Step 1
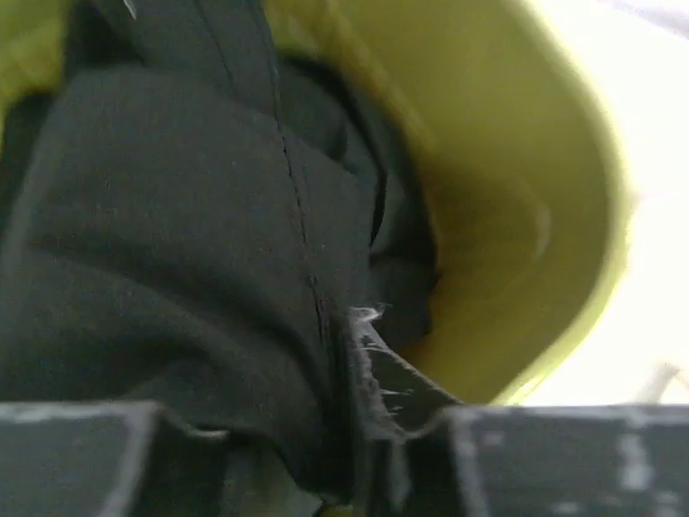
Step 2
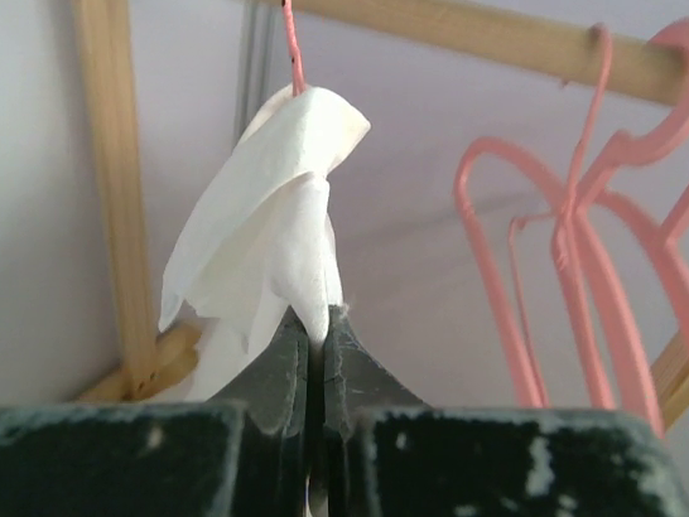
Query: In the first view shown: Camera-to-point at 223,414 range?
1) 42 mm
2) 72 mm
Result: 2) 72 mm
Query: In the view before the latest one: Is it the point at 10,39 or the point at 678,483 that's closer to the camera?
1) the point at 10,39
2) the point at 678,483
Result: 2) the point at 678,483
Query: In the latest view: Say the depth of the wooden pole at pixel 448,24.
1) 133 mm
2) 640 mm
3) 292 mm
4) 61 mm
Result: 3) 292 mm
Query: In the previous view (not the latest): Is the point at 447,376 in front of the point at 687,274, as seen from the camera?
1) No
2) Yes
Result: 2) Yes
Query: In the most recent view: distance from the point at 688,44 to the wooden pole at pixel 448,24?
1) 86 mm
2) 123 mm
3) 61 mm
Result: 2) 123 mm
